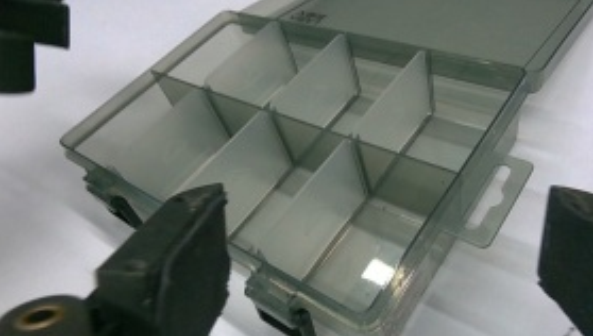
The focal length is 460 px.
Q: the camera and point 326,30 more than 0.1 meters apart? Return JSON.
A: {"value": true}
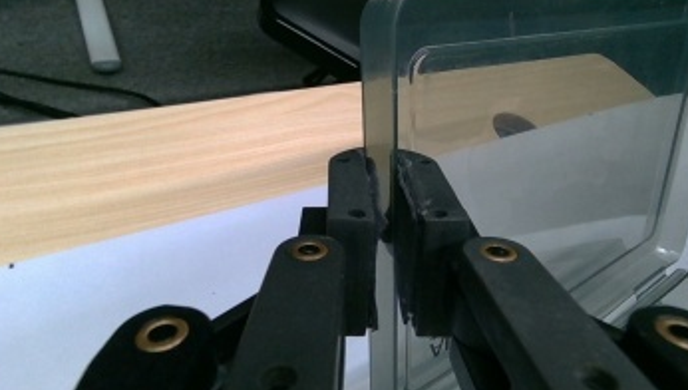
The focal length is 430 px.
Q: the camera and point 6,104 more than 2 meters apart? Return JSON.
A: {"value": false}
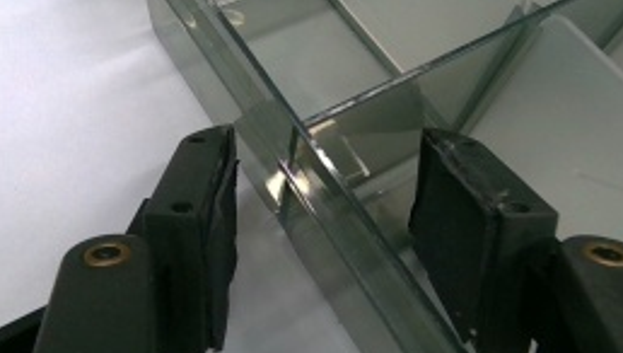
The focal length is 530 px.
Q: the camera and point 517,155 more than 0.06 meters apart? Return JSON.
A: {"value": true}
